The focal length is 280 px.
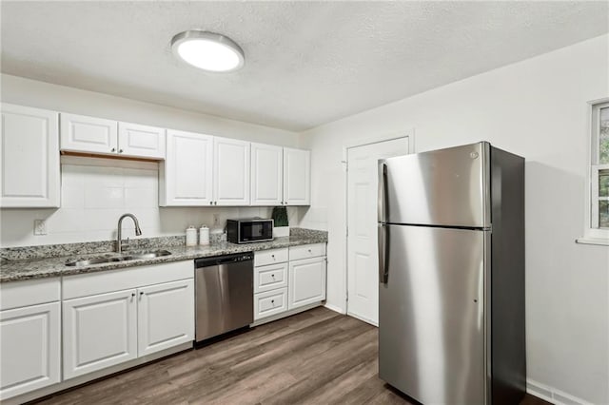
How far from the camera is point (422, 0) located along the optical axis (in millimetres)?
1444

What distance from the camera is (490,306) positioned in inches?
62.8

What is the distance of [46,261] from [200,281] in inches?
46.6

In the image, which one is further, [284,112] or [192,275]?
[284,112]

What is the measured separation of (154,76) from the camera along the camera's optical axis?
2314 mm

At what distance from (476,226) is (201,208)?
2.77 meters

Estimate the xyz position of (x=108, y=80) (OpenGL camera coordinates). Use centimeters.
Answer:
(-165, 103, -238)

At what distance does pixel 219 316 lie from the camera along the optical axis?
8.96 ft

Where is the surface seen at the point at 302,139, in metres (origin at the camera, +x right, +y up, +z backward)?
(-0.04, 0.94, -4.20)

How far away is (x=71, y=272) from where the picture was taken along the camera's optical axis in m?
2.00

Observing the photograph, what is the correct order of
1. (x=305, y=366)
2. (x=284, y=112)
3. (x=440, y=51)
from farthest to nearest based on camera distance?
(x=284, y=112) > (x=305, y=366) > (x=440, y=51)

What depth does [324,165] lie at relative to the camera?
377cm

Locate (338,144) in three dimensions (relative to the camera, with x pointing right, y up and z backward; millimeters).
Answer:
(430, 732, -3582)

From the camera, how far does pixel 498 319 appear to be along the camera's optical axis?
1.67m

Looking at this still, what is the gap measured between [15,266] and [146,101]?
180 centimetres

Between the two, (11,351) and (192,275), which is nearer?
(11,351)

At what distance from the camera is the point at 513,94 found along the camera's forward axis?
212 centimetres

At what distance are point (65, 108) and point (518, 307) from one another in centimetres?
396

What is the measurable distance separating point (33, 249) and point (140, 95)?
1.62 metres

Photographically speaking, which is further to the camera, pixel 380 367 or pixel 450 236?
pixel 380 367

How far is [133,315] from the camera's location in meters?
2.27

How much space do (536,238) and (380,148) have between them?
5.25 ft

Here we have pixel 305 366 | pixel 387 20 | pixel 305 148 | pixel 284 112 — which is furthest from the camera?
pixel 305 148
